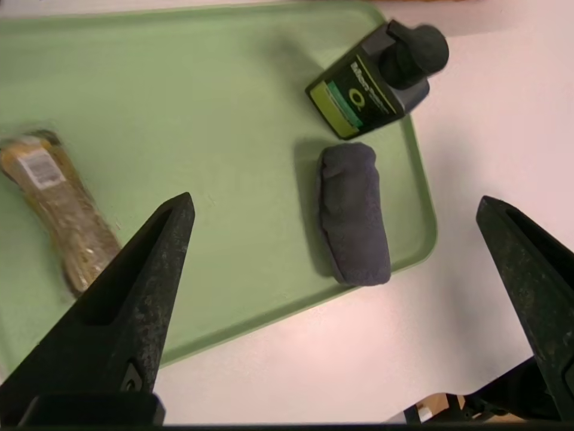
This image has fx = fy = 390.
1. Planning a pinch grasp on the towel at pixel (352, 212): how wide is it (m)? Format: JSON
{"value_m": 0.056}
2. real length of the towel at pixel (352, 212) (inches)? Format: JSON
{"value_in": 4.9}
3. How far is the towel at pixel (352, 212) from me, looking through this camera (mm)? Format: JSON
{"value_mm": 322}
